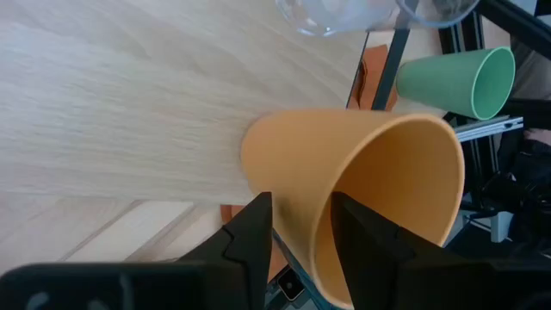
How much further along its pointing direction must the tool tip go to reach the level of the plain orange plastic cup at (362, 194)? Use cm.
4.1 cm.
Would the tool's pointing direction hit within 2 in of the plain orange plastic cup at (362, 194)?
Yep.
